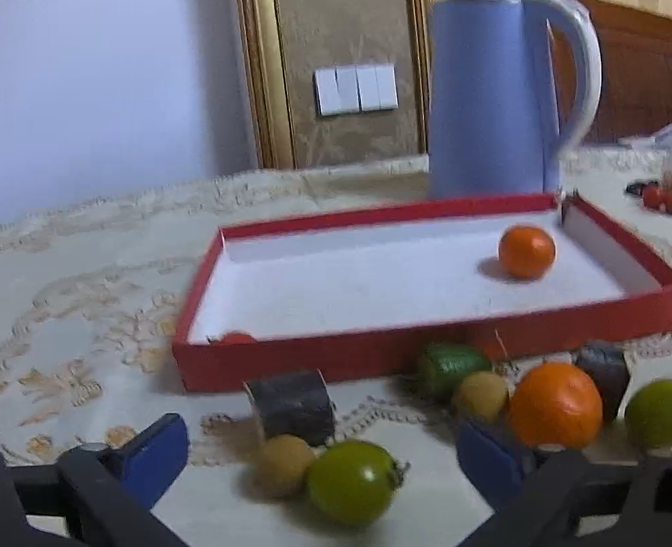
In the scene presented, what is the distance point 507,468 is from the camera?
0.332 ft

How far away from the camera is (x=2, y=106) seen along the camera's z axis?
816 millimetres

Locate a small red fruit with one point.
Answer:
[237,338]

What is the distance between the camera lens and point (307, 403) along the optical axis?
0.212 meters

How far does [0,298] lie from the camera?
1.374 feet

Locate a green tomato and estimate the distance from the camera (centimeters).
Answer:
(662, 412), 18.5 centimeters

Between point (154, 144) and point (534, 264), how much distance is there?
0.846 meters

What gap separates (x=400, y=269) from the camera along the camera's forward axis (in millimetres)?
385

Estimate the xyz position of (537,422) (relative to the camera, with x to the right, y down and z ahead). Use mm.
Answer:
(83, 61, 189)

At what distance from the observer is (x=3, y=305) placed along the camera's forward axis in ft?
1.319

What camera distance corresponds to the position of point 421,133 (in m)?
1.060

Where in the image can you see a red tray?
[271, 362]

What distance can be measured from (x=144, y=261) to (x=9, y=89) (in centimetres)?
69.6

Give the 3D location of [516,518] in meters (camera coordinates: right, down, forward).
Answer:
(0.030, 0.039, 0.070)

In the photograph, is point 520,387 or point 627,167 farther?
point 627,167

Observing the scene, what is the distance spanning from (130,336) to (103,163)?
74.2 cm

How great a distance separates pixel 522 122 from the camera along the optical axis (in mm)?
461

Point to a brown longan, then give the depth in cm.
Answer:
[482,395], 21.0 cm

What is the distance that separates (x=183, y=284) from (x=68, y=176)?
2.281ft

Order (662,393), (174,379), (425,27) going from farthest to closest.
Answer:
1. (425,27)
2. (174,379)
3. (662,393)

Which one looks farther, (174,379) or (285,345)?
(174,379)
